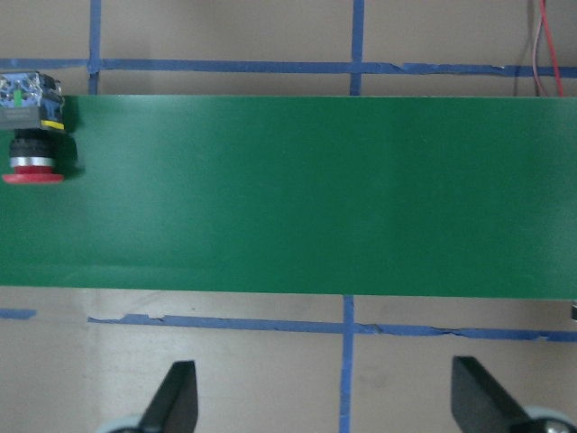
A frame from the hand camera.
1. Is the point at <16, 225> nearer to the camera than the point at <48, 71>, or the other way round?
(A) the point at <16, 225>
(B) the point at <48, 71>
A
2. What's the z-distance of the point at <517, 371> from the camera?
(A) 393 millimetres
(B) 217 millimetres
A
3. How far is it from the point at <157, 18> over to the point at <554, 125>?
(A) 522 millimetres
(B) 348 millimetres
B
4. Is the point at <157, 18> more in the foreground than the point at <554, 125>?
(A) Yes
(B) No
B
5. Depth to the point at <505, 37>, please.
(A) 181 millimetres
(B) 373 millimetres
B
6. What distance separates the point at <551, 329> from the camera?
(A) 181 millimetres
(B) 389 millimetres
B
